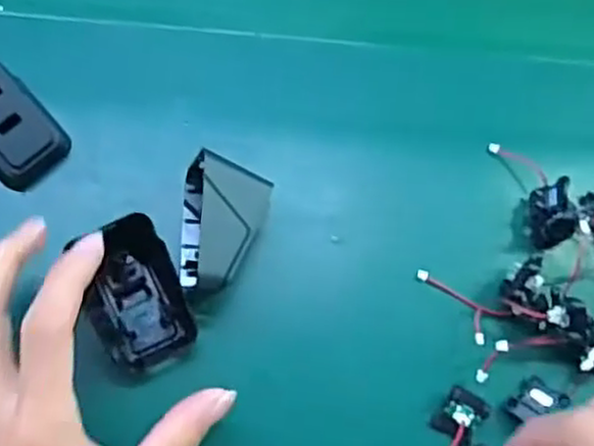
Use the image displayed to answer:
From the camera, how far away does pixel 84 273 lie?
29.6cm

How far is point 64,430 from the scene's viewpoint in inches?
11.24

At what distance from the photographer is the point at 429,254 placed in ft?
1.283

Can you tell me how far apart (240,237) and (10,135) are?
0.127 meters

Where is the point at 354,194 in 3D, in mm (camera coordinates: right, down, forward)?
(30, -15, 403)

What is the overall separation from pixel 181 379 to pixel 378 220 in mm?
132

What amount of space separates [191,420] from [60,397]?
0.192 ft

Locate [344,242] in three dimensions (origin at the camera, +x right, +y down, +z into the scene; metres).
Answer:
(0.024, 0.010, 0.386)

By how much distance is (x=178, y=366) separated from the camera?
36.2 cm

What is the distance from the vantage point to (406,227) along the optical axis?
1.307 ft

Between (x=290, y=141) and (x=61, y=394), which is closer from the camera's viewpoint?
(x=61, y=394)

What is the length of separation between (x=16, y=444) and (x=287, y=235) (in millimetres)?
167

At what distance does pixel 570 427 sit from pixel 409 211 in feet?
0.472

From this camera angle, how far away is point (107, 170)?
384mm

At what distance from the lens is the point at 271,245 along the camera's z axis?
1.250 ft

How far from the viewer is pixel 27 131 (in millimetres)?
361

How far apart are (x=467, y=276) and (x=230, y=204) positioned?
0.132 metres

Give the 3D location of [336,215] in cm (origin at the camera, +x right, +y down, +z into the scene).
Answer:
(2.0, -0.4, 39.3)

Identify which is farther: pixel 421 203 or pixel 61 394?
pixel 421 203

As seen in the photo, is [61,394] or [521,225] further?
[521,225]

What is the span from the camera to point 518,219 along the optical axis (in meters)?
0.405
